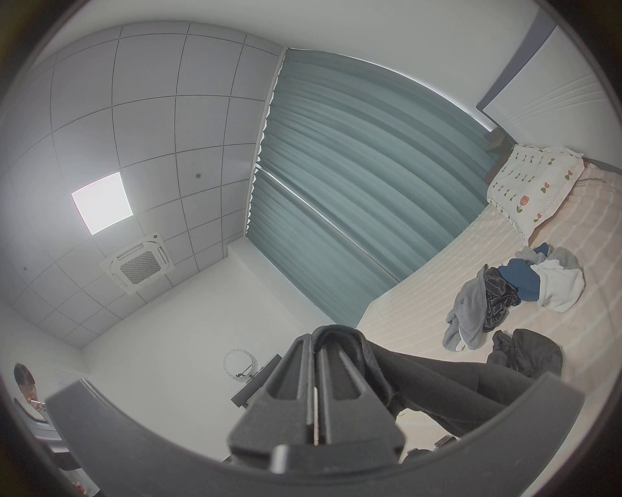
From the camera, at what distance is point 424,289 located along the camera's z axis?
95.8 cm

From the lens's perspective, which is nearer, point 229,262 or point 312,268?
point 312,268

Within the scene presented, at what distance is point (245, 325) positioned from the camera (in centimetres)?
273.1

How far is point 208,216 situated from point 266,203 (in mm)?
953

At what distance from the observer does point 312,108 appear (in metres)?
1.476

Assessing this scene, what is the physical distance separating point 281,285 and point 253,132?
2.554m

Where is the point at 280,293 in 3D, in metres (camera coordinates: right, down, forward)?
(-0.554, 0.811, 2.979)

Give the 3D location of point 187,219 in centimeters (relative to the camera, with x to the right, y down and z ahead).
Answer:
(-175.4, -42.8, 204.0)

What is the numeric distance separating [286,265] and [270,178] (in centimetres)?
153.0

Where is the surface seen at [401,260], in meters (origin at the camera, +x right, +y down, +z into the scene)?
(0.990, 0.124, 1.683)

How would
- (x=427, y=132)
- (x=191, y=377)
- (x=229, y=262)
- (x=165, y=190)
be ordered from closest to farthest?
(x=427, y=132)
(x=165, y=190)
(x=191, y=377)
(x=229, y=262)

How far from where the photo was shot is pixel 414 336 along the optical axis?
2.284 ft

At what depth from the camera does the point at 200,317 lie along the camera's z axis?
253.5 centimetres

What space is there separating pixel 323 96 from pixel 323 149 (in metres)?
0.567

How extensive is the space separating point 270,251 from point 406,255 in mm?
2347

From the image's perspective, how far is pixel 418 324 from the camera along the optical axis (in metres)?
0.752

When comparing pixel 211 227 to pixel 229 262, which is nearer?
pixel 211 227

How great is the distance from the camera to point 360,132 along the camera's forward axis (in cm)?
135.3

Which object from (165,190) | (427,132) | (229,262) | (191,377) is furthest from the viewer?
(229,262)

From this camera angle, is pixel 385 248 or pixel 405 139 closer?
pixel 405 139

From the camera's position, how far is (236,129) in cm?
169.6

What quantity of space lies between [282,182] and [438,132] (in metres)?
1.890

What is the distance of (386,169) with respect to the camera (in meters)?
1.379
